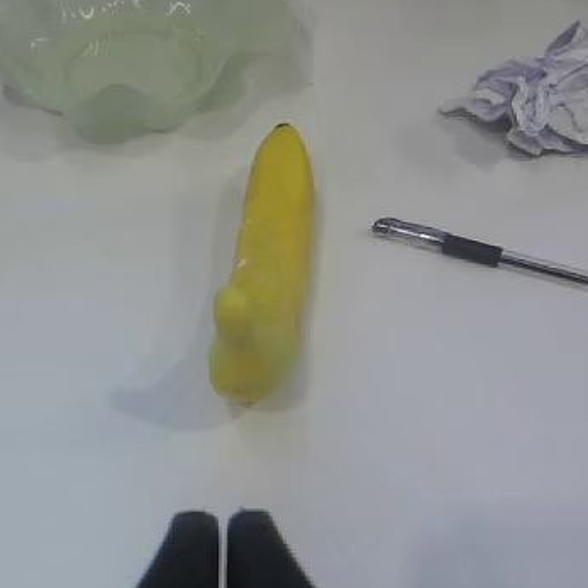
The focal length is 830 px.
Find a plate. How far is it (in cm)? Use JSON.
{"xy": [248, 7], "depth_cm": 55.6}
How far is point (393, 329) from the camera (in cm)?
42.3
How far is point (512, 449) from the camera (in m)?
0.378
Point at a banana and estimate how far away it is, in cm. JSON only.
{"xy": [268, 273], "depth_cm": 40.5}
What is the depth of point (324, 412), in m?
0.396
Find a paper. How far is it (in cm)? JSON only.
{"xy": [558, 92], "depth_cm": 46.3}
